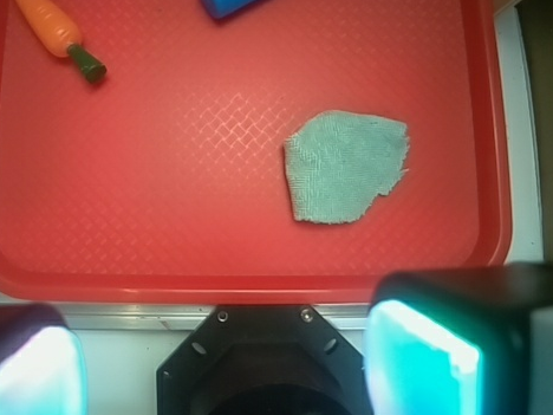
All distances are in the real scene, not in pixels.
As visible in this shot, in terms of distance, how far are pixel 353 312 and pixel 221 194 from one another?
0.132 meters

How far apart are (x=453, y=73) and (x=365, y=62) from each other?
0.072 metres

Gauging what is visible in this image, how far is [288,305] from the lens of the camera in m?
0.283

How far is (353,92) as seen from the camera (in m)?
0.306

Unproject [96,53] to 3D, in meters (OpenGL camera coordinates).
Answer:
(-0.138, 0.119, -0.281)

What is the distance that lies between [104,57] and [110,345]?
219mm

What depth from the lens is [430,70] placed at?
0.315 m

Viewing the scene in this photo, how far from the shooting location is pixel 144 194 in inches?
11.08

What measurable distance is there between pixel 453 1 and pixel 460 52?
45mm

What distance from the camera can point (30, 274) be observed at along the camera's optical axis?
10.46 inches

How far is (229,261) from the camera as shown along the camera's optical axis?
28.7 centimetres

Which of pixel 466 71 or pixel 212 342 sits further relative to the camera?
pixel 466 71

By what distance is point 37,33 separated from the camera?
10.33 inches

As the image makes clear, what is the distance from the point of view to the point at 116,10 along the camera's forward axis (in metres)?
0.285

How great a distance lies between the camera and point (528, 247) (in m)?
0.323

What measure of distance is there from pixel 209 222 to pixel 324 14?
18.7 centimetres

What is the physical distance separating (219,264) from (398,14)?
244 millimetres

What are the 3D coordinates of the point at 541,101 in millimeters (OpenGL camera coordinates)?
(215, 85, -320)

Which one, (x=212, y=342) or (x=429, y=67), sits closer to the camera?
(x=212, y=342)

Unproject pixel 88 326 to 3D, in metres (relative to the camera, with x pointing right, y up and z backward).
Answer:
(-0.138, -0.089, -0.274)
